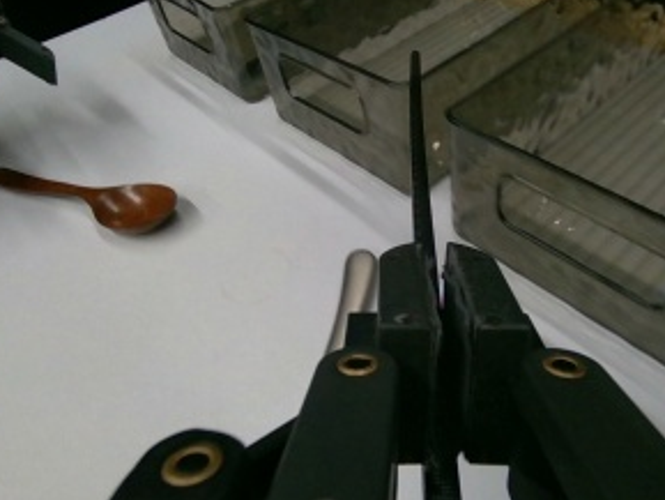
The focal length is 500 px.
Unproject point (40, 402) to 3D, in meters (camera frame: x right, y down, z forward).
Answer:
(-0.142, 0.074, 0.259)

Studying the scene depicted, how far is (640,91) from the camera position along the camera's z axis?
0.323 metres

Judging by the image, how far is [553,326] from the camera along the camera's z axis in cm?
22.4

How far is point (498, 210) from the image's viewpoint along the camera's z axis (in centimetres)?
23.0

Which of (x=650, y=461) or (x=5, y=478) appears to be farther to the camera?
(x=5, y=478)

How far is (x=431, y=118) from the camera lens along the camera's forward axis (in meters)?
0.267

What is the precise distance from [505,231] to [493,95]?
0.221ft

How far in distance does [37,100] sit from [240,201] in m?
0.284

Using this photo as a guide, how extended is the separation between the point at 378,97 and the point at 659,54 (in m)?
0.240

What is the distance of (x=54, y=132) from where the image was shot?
43.9cm

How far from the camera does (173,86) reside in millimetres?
453

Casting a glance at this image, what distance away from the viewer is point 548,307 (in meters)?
0.231

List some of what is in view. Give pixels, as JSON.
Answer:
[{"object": "stick", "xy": [419, 167]}]

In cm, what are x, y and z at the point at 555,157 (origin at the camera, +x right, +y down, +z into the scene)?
(13.8, -5.7, 29.5)

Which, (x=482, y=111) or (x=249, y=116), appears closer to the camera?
(x=482, y=111)

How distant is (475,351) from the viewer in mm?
71

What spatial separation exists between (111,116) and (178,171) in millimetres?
120

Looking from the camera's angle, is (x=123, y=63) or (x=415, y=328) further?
(x=123, y=63)
